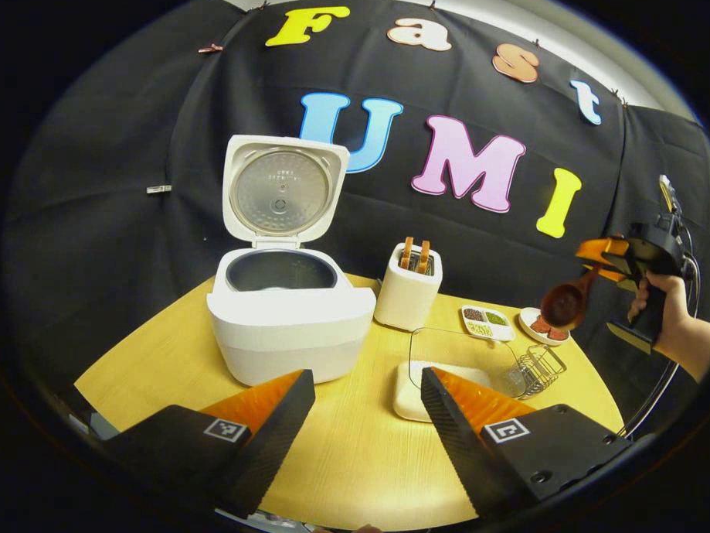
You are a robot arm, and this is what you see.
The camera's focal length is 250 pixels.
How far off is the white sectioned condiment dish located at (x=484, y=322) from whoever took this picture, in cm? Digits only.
61.4

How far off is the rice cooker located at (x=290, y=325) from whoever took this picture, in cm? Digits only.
26.2

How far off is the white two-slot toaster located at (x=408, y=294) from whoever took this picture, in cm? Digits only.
51.8

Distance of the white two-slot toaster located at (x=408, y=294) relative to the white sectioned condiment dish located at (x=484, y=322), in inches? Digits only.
11.2

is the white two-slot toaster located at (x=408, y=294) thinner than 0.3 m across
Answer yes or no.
Yes

